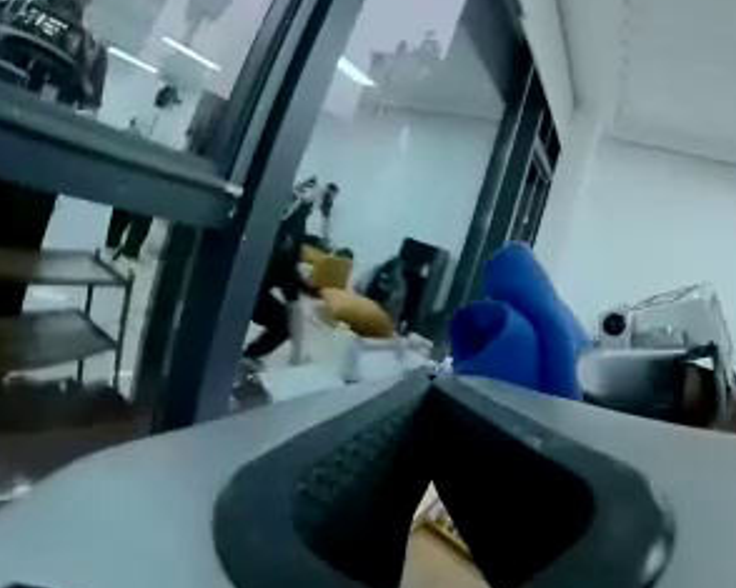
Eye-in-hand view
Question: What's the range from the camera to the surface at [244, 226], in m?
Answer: roughly 0.647 metres

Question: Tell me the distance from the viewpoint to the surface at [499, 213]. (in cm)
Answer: roughly 206.0 centimetres

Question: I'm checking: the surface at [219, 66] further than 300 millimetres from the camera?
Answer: yes

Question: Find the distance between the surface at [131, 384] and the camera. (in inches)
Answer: roughly 31.7 inches

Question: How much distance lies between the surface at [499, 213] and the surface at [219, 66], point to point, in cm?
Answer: roughly 181.9 centimetres

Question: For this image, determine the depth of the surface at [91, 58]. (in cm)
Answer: roughly 40.5 centimetres

